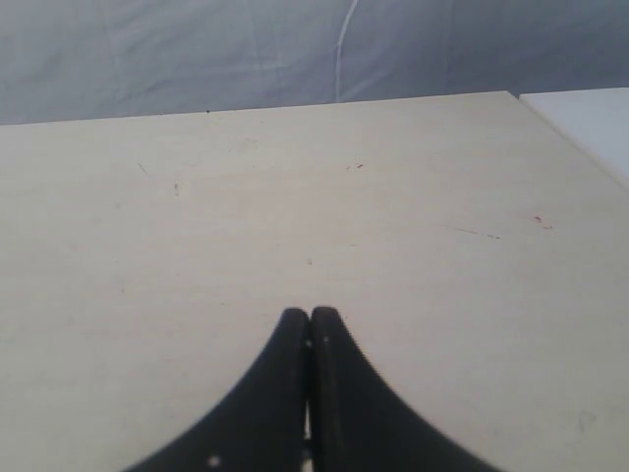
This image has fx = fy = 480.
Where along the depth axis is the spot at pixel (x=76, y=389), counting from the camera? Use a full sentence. From the viewpoint of this photo, the spot at pixel (x=76, y=389) is 31.2 cm away.
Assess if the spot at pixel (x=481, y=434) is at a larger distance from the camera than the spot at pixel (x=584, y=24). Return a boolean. false
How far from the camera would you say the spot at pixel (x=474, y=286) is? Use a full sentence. By my estimate, the spot at pixel (x=474, y=286) is 37.8 cm from the camera.
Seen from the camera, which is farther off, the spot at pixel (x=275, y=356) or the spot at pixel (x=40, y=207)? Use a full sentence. From the camera's viewpoint, the farther of the spot at pixel (x=275, y=356) and the spot at pixel (x=40, y=207) is the spot at pixel (x=40, y=207).
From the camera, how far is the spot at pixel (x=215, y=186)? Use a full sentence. The distance between the lens and the spot at pixel (x=215, y=186) is 50.7 cm.
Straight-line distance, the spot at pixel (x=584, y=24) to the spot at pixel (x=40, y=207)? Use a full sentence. The straight-line distance between the spot at pixel (x=584, y=24) and the spot at pixel (x=40, y=207) is 78.3 cm.
